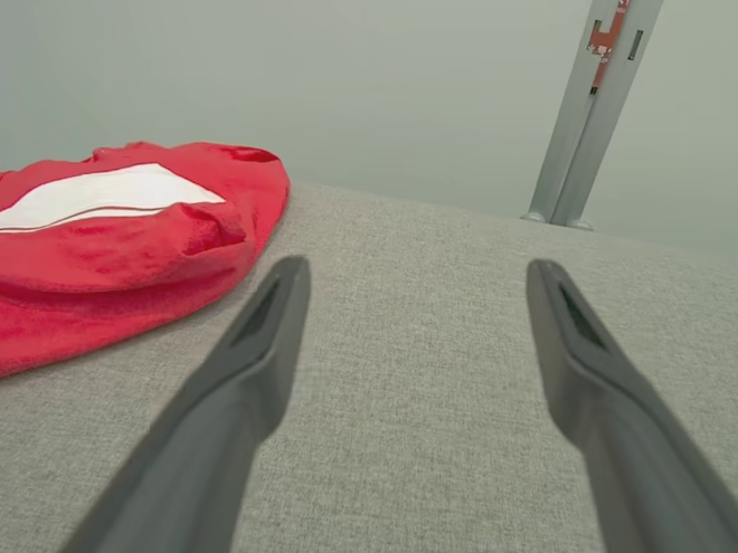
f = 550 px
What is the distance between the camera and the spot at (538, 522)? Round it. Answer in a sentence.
Its depth is about 21 centimetres.
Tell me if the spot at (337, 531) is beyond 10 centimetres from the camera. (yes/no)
Yes.
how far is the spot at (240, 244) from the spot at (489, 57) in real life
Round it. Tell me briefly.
49 centimetres
